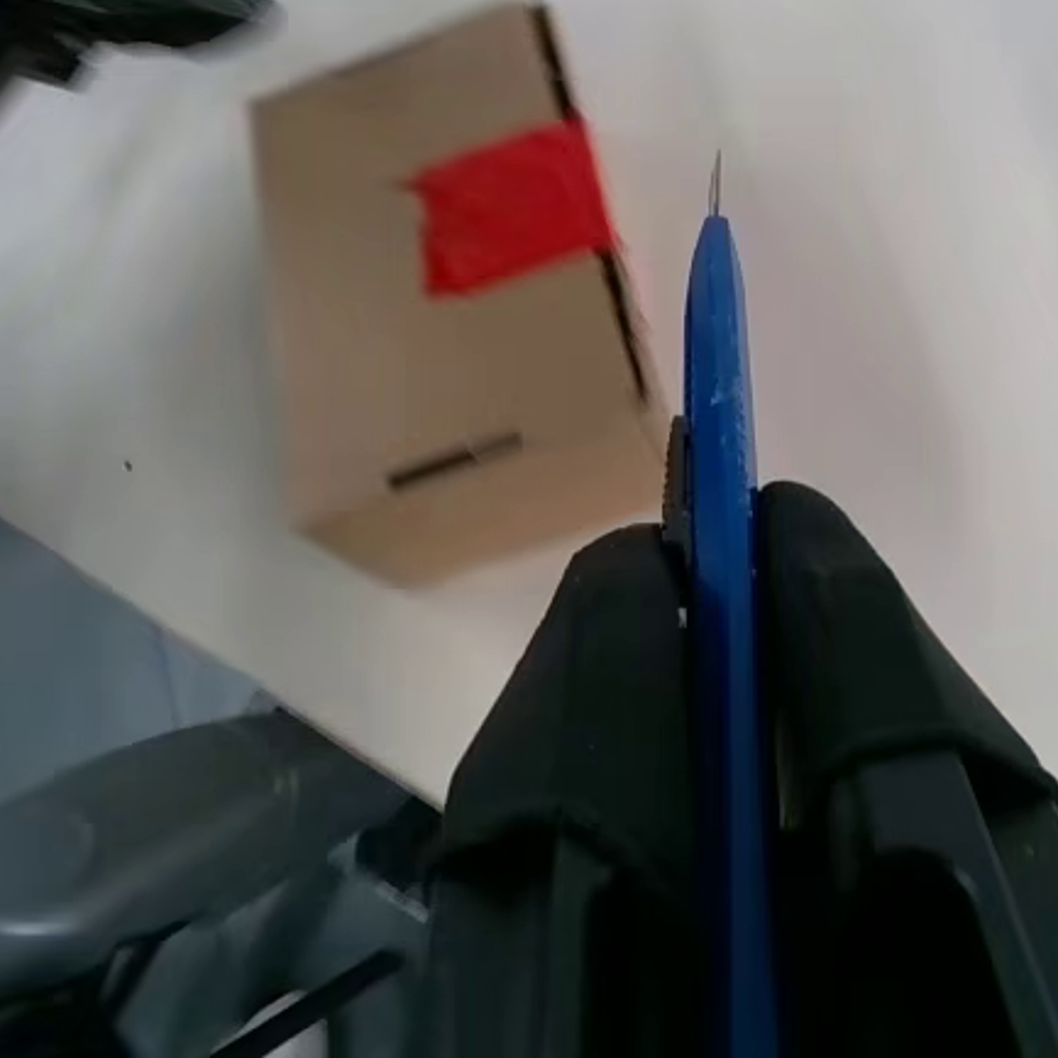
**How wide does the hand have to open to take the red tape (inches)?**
1.9 inches.

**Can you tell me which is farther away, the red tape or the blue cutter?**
The red tape.

